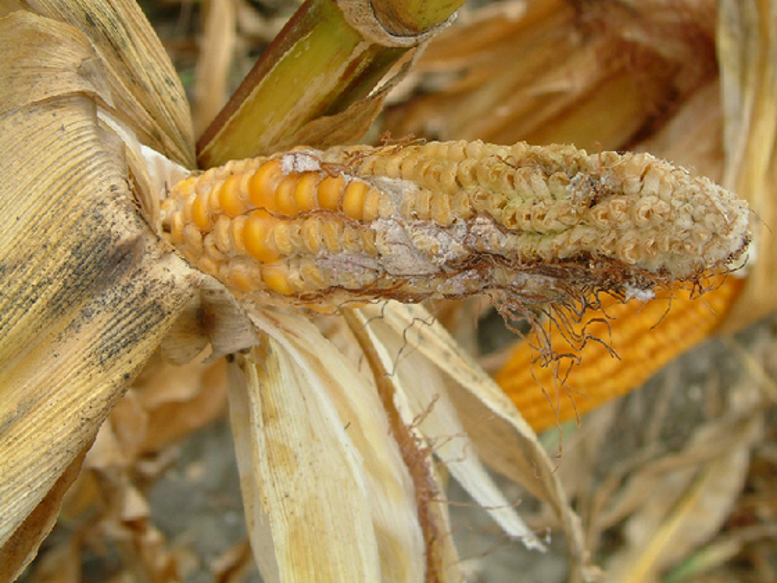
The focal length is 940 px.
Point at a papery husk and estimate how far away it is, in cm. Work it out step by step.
Pixel: (432, 410)
Endpoints: (368, 307), (529, 546)
Apparent size = √((529 − 368)² + (546 − 307)²) = 288 px
Actual size ≈ 9.0 cm
Distance = focal length × actual size / apparent size = 940 × 9.0 / 288 = 29.4 cm
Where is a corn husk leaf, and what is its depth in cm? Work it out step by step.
Pixel: (471, 419)
Endpoints: (379, 306), (582, 572)
Apparent size = √((582 − 379)² + (572 − 306)²) = 335 px
Actual size ≈ 10.5 cm
Distance = focal length × actual size / apparent size = 940 × 10.5 / 335 = 29.5 cm
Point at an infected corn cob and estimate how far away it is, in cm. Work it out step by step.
Pixel: (454, 225)
Endpoints: (163, 217), (745, 225)
Apparent size = √((745 − 163)² + (225 − 217)²) = 582 px
Actual size ≈ 13.7 cm
Distance = focal length × actual size / apparent size = 940 × 13.7 / 582 = 22.1 cm
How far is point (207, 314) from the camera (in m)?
0.242
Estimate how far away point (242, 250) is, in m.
0.245
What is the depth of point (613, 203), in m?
0.201
